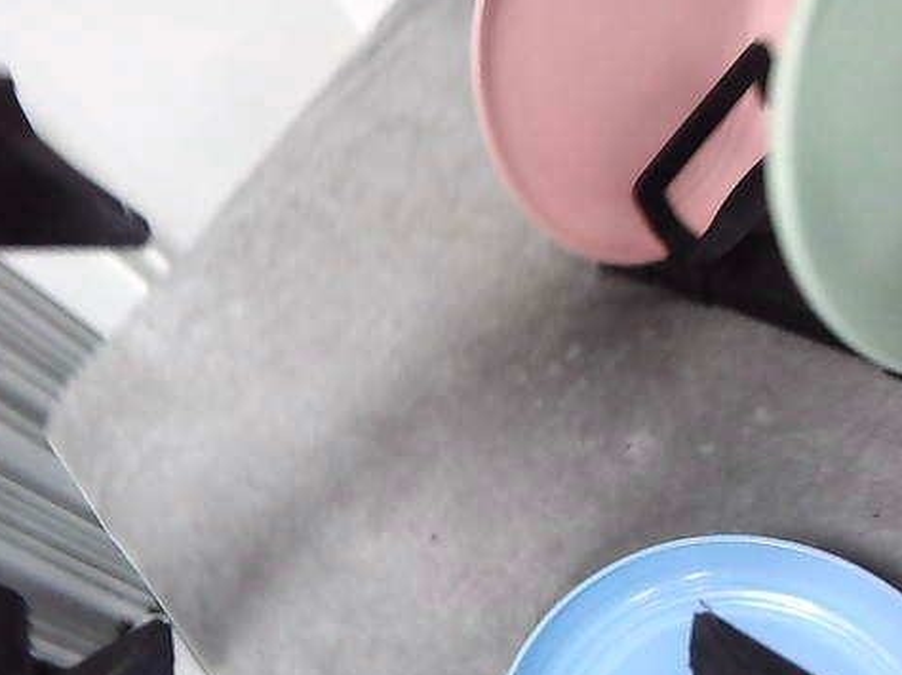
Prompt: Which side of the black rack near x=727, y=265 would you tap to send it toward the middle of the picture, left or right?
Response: right

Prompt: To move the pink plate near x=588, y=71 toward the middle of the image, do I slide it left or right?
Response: left

